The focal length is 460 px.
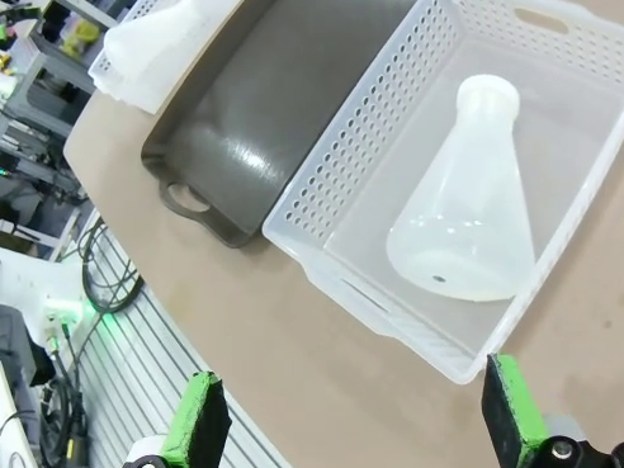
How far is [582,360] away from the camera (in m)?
0.288

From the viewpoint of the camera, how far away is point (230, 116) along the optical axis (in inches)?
22.89

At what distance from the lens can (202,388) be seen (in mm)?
124

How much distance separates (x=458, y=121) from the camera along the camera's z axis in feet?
1.143

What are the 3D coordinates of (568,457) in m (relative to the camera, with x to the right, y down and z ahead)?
(0.055, 0.048, 0.080)

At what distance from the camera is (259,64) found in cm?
58.5

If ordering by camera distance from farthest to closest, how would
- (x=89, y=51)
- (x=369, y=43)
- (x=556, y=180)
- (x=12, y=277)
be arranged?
(x=89, y=51) > (x=12, y=277) > (x=369, y=43) > (x=556, y=180)

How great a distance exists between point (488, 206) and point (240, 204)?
0.303 meters

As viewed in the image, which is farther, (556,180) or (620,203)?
(556,180)

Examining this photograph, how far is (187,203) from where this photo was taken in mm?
573

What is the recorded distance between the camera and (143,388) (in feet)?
2.407

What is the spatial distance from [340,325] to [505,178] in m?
0.197

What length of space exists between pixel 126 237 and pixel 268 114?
0.280 meters

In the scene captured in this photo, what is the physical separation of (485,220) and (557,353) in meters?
0.120

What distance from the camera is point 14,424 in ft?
2.923

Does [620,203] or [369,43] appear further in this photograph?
[369,43]

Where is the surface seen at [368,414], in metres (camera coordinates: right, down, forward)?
(0.047, 0.153, 0.369)

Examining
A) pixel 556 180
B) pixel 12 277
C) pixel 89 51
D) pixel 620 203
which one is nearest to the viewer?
pixel 620 203

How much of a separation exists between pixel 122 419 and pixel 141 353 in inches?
5.21

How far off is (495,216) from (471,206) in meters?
0.019

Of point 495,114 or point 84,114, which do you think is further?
point 84,114

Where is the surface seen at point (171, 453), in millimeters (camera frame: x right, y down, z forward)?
(-35, 52, 100)

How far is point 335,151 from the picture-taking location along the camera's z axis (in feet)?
1.285
